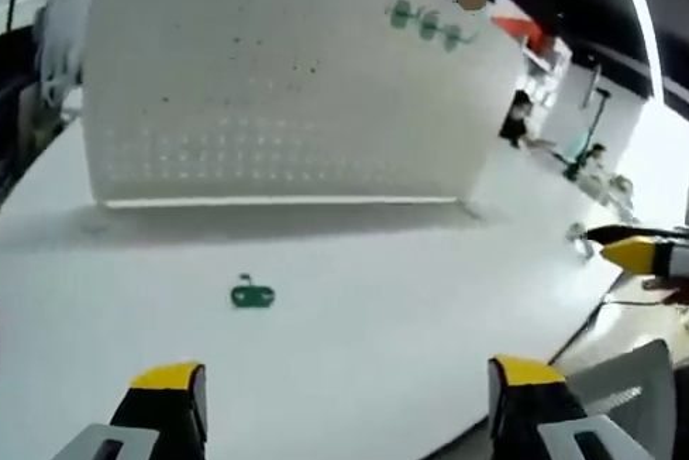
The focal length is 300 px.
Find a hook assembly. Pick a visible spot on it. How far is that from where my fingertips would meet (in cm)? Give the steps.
Where the fingertips would meet: at (338, 339), depth ≈ 12.4 cm
Hook assembly: at (252, 297), depth ≈ 27.8 cm
Ahead = object depth - fingertip depth = 27.8 - 12.4 = 15.4 cm
Right of the fingertips ≈ -8.7 cm
Down from the fingertips ≈ 2.1 cm
Total distance = √(ahead² + right² + down²) = √(15.4² + (-8.7)² + 2.1²) = 17.8 cm
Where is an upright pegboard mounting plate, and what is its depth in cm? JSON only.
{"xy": [269, 78], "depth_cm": 33.0}
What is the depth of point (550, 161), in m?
1.813
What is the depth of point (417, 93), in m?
0.428
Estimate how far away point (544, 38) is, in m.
3.156
